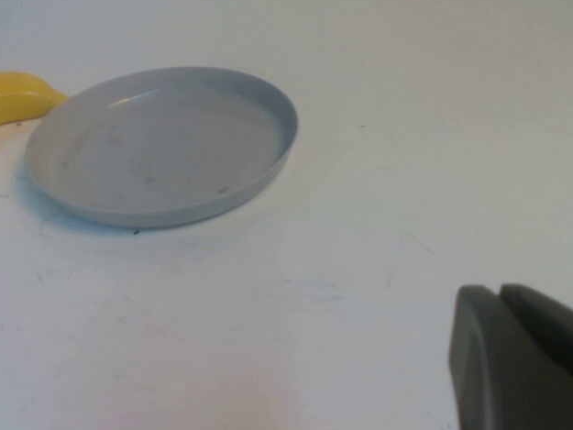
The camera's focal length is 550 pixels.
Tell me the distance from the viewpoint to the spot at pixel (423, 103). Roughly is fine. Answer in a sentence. The camera sees the spot at pixel (423, 103) at a depth of 47 cm.
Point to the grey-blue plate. (160, 145)
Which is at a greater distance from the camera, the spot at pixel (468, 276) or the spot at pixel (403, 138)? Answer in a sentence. Of the spot at pixel (468, 276) and the spot at pixel (403, 138), the more distant from the viewpoint is the spot at pixel (403, 138).
